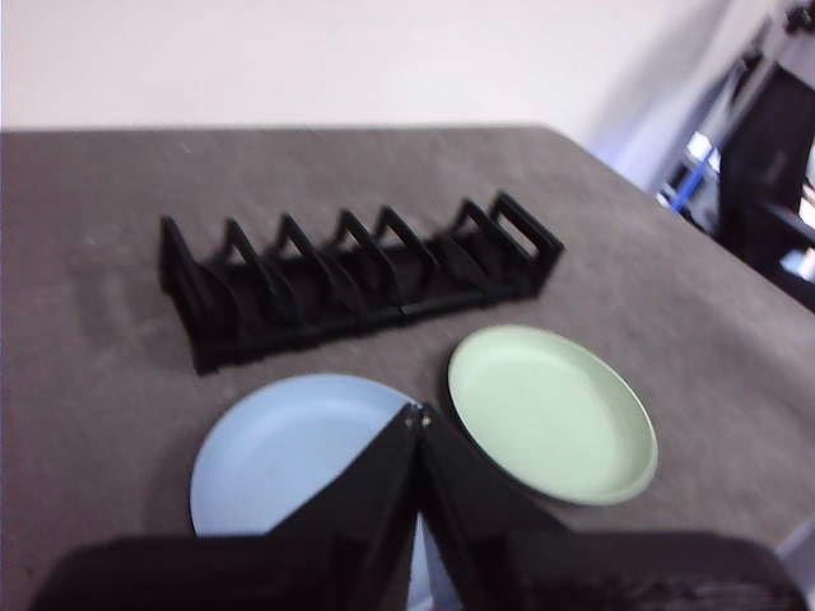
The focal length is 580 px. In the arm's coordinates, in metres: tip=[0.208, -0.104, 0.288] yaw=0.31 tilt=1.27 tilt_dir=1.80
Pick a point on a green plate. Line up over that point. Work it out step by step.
Green plate: pixel (550, 413)
Spot straight below the gripper: below the image
Error right in the image ≈ 0.204 m
Error up in the image ≈ 0.284 m
Image right, in the arm's axes = (cos(yaw), sin(yaw)) = (cos(0.31), sin(0.31)) = (0.952, 0.305)
Image up, in the arm's axes = (-sin(yaw), cos(yaw)) = (-0.305, 0.952)
Move = error right · image right + error up · image up = 0.204 · (0.952, 0.305) + 0.284 · (-0.305, 0.952) = (0.108, 0.333) m
Target = tip + move = (0.208, -0.104) + (0.108, 0.333) = (0.316, 0.229) m
Length of the move = √(0.108² + 0.333²) = 0.350 m
Lined up before the move (within 0.02 m)? 0.350 ≥ 0.02, so no
